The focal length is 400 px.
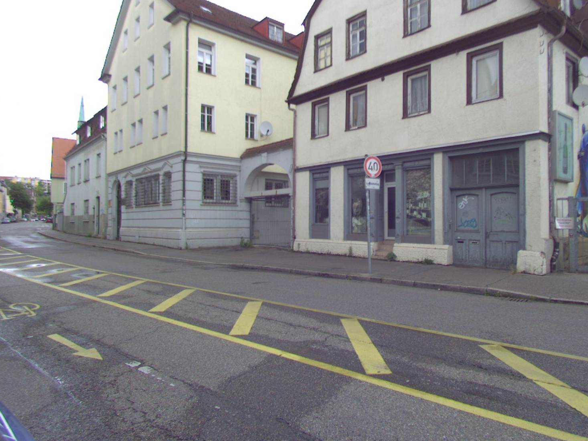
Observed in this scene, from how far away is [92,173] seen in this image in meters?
31.6

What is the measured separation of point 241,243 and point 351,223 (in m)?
7.26

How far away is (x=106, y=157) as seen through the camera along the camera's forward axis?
28136mm

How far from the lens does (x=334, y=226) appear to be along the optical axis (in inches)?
623

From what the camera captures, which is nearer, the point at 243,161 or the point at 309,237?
the point at 309,237

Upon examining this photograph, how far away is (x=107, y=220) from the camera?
28404mm

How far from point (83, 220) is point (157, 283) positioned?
28042 millimetres

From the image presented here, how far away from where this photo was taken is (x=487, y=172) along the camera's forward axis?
46.2 ft

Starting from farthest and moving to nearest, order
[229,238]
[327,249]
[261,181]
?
[261,181] > [229,238] > [327,249]

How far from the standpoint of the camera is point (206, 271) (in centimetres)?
1284

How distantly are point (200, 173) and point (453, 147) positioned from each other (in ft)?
40.7

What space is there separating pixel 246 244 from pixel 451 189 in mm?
11429

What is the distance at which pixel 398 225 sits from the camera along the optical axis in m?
13.5

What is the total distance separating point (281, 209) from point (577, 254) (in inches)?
601

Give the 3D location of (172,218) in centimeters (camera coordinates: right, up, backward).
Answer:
(-596, 10, -1997)

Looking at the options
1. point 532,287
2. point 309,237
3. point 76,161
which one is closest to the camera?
point 532,287

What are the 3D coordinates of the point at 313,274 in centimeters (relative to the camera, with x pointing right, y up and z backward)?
(57, -150, -1149)

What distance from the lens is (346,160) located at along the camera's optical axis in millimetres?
15354

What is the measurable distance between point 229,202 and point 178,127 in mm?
4438

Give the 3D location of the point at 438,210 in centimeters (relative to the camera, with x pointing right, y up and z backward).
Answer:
(457, 30, -1240)

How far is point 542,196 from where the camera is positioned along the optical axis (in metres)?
10.1

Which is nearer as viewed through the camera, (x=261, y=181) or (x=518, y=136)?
(x=518, y=136)

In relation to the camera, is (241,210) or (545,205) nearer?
(545,205)
